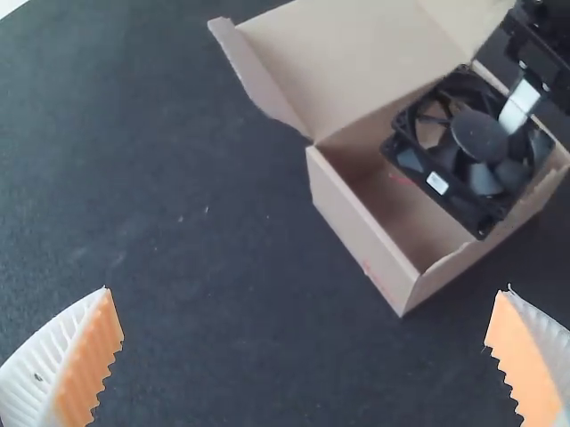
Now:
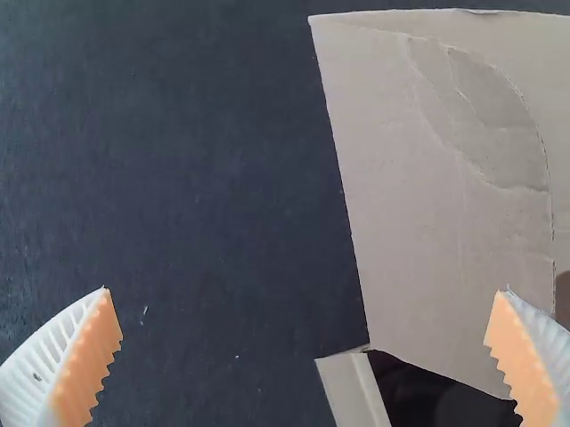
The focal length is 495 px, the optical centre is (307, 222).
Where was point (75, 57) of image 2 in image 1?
[121, 102]
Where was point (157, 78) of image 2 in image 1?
[177, 96]
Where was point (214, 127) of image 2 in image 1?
[220, 109]
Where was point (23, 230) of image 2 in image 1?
[118, 199]
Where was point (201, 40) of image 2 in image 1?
[197, 69]
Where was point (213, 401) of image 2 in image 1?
[260, 247]
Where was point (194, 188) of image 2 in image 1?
[218, 141]
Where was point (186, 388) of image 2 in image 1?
[241, 244]
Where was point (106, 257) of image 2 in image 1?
[176, 192]
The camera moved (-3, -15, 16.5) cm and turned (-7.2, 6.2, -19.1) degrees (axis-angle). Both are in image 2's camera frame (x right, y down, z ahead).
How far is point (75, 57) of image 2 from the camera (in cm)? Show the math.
In image 1: (121, 102)
Lens distortion: too large to triangulate
Depth ≈ 30.4 cm
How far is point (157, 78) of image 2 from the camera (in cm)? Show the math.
In image 1: (177, 96)
Lens distortion: too large to triangulate
Depth ≈ 30.8 cm
